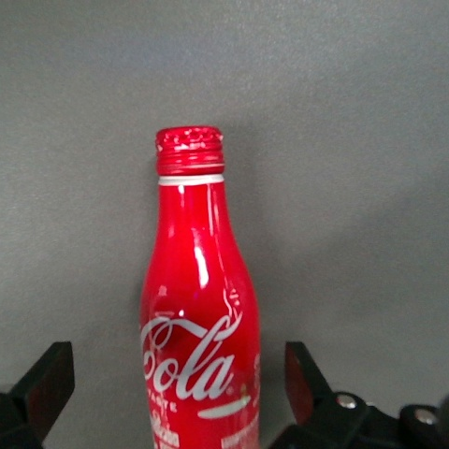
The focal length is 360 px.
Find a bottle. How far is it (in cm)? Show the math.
Pixel: (198, 317)
Edges: (143, 287), (252, 287)
Apparent span = 252 - 143 = 109 px
Physical span: about 4.3 cm
Depth = focal length * physical span / apparent span = 360 * 4.3 / 109 = 14.2 cm
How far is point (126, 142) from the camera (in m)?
0.17
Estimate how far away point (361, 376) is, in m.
0.19
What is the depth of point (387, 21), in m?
0.16
